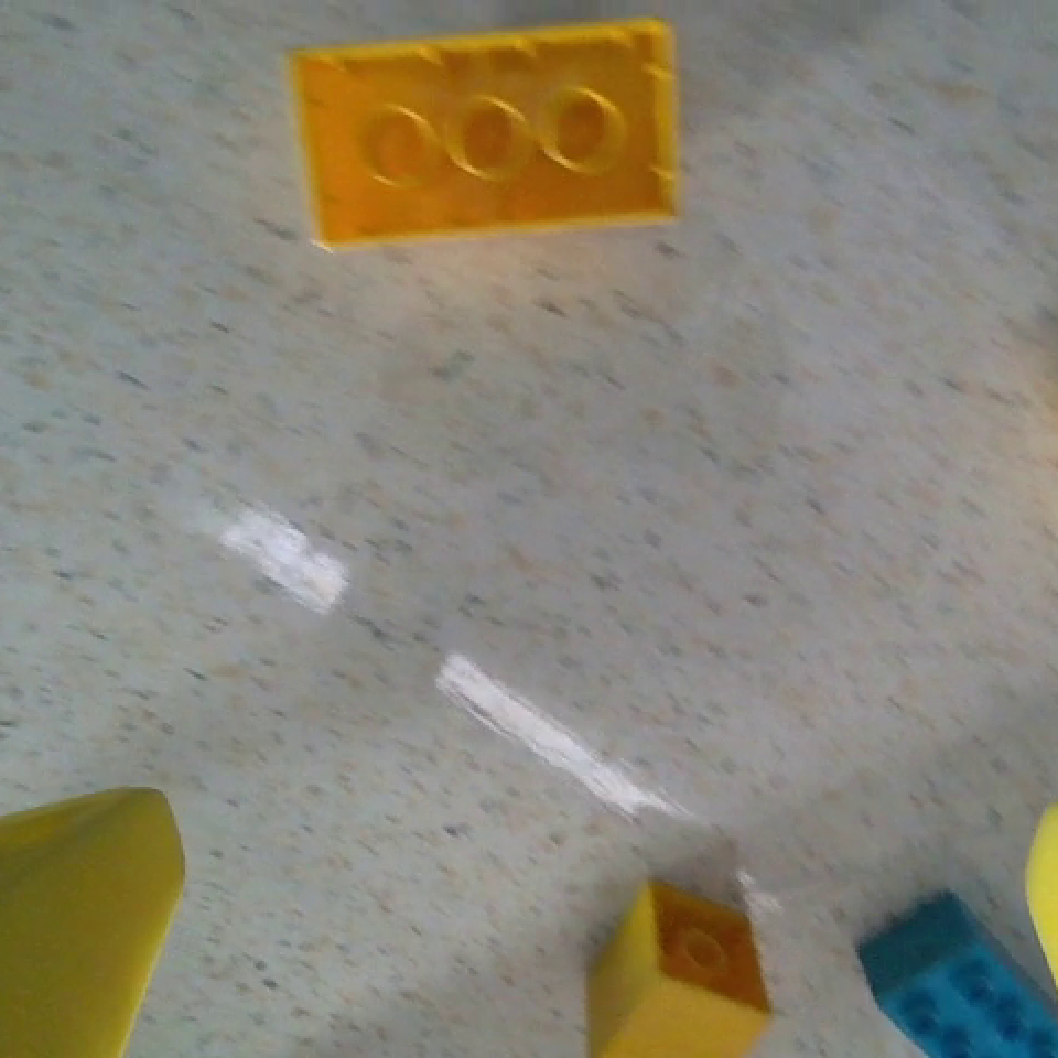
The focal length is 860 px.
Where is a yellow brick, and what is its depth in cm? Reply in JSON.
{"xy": [673, 981], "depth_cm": 19.9}
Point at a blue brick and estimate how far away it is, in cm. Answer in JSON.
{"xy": [944, 979], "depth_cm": 21.5}
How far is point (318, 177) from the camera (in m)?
0.147
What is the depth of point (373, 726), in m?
0.212
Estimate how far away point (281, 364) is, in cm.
18.1
